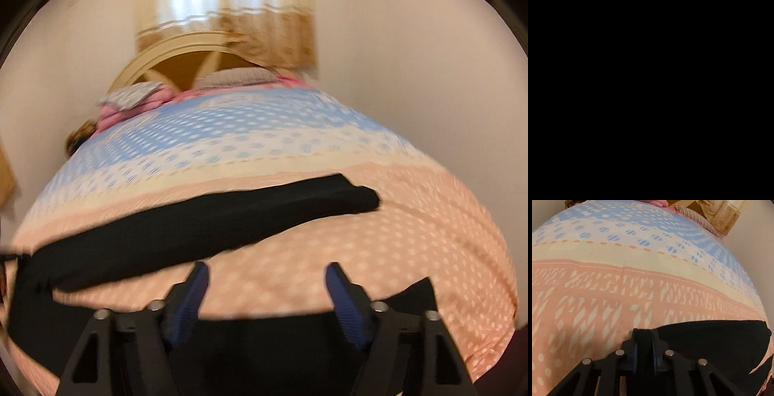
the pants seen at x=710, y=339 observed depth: 146mm
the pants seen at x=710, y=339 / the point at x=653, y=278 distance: 139mm
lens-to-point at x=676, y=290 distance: 192mm
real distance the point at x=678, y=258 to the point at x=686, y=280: 74mm
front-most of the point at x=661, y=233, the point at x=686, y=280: the point at x=686, y=280
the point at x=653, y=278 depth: 187mm
